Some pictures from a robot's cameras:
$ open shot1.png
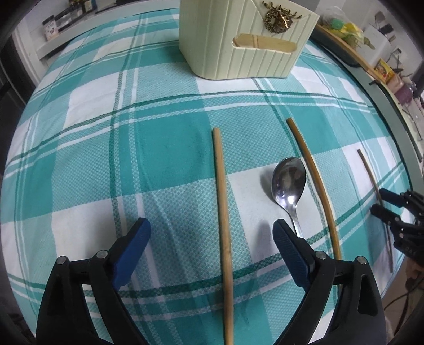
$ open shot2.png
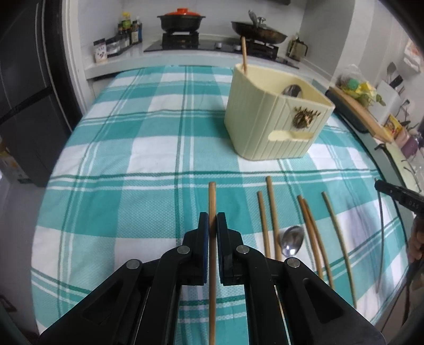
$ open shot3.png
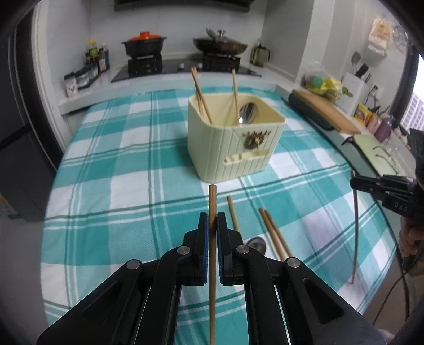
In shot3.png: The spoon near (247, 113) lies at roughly 34.0 centimeters from the camera.
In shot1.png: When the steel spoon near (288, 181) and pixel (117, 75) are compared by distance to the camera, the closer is the steel spoon near (288, 181).
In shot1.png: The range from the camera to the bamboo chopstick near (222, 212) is 12.1 centimeters.
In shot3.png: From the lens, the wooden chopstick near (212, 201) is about 13.1 centimeters away.
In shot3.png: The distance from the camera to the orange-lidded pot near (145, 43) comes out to 54.9 centimeters.
